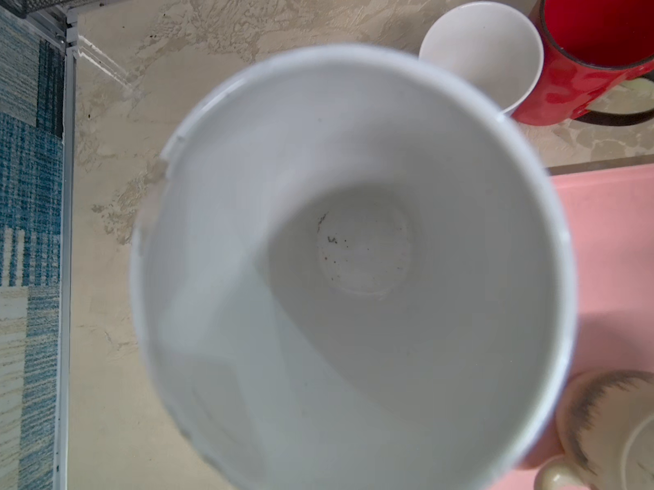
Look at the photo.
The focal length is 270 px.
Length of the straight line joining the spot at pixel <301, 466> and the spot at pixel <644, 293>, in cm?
~33.3 centimeters

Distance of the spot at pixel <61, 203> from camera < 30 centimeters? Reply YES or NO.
NO

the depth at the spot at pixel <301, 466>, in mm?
Its depth is about 68 millimeters.

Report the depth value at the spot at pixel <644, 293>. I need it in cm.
Close to 24.3 centimeters.

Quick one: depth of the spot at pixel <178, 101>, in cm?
About 33.6 centimeters from the camera.

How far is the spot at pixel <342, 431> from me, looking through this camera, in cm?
Maybe 7.8 centimeters.

